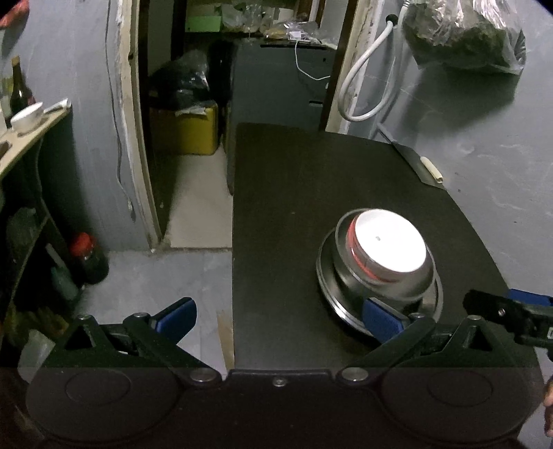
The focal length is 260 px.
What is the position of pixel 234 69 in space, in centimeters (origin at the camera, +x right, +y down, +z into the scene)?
(-19.5, -71.7, 93.9)

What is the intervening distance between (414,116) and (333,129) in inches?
12.99

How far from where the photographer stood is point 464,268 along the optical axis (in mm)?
350

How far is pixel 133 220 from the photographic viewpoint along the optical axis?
99.2cm

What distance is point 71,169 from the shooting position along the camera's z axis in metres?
0.734

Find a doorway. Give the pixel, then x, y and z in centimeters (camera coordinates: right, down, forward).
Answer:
[187,121], at (-60.4, -74.6, 149.0)

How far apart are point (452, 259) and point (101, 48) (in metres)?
1.017

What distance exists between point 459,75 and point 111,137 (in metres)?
1.046

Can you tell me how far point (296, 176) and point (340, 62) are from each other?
1.944ft

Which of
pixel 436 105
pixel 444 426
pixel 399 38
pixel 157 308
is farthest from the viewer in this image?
pixel 157 308

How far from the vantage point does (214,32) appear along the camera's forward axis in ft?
4.385

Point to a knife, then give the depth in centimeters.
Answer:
(418, 162), 56.9 centimeters

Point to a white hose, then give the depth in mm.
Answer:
(344, 94), 622 mm

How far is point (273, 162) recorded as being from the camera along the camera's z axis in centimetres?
45.1

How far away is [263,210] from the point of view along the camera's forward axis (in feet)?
1.178

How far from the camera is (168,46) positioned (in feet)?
4.414

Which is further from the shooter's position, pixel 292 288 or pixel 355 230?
pixel 292 288

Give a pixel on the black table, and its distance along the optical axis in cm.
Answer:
(293, 207), 37.4 cm

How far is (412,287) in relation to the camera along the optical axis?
236mm

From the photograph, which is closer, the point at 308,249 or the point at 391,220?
the point at 391,220

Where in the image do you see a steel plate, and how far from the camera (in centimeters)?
(331, 301), 24.2 centimeters

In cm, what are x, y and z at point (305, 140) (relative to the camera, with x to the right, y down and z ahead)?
(5.5, -20.9, 53.6)

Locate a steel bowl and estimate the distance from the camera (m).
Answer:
(407, 294), 0.233 m
